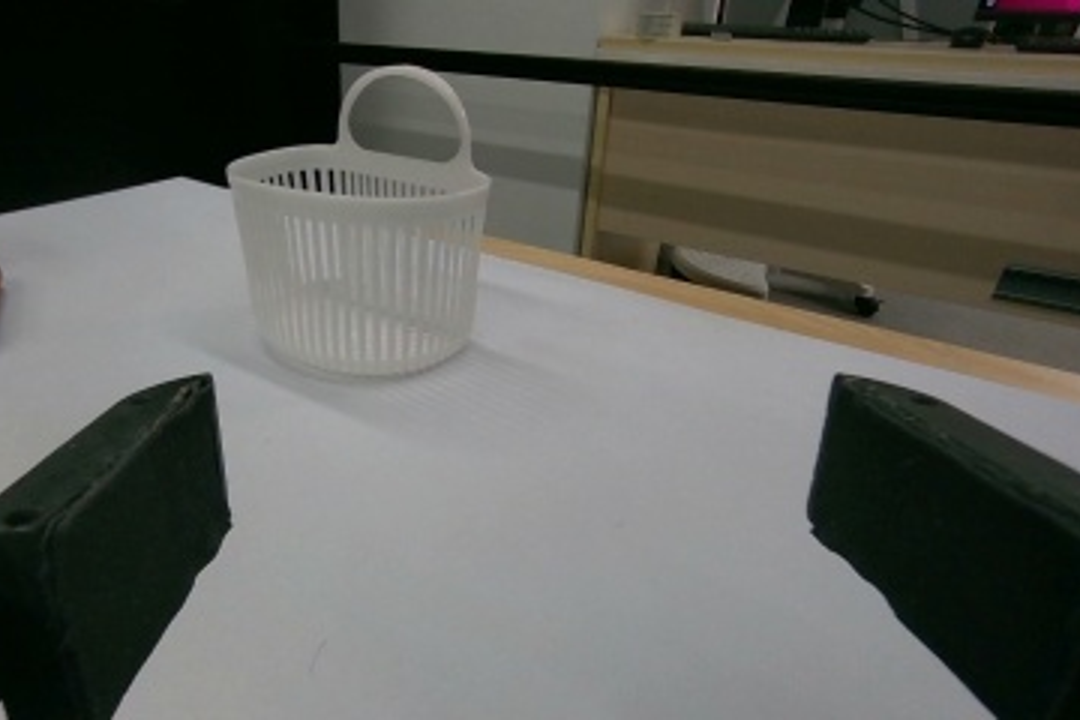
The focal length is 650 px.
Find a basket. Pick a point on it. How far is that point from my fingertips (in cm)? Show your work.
Where the fingertips would meet: at (509, 397), depth ~ 11.2 cm
Basket: at (358, 217), depth ~ 29.0 cm
Ahead = object depth - fingertip depth = 29.0 - 11.2 = 17.8 cm
Right of the fingertips ~ -5.3 cm
Down from the fingertips ~ -7.0 cm
Total distance = sqrt(ahead**2 + right**2 + down**2) = sqrt(17.8**2 + (-5.3)**2 + (-7.0)**2) = 19.8 cm
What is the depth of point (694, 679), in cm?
18.9
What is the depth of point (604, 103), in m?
1.451
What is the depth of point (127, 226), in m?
0.552
